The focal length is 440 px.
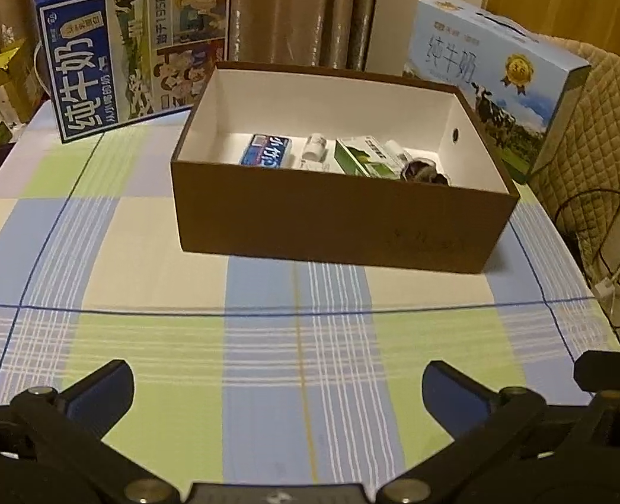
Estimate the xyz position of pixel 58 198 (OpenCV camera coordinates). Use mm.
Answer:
(-319, -69, 498)

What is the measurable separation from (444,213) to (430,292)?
93 mm

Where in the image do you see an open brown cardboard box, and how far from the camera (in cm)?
(343,224), 43.5 cm

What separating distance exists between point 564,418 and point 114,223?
1.632 feet

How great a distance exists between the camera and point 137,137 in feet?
1.991

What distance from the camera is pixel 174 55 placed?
58.8 cm

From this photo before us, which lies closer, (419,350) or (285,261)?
(419,350)

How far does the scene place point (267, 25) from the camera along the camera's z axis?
149.7 cm

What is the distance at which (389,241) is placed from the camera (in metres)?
0.452

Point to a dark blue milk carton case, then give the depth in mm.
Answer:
[135, 49], 544 mm

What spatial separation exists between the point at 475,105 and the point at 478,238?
0.970 ft

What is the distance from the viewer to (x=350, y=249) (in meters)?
0.463

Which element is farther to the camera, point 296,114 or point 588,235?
point 588,235

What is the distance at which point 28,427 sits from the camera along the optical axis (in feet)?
0.235

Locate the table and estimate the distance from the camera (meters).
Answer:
[210,284], 0.441 meters

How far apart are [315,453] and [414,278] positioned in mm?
227

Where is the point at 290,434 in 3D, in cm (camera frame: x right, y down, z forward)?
(-1.4, 15.0, 34.1)

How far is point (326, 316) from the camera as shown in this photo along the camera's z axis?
431mm

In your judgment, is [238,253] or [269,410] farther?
[238,253]

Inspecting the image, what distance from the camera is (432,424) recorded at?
1.180 ft
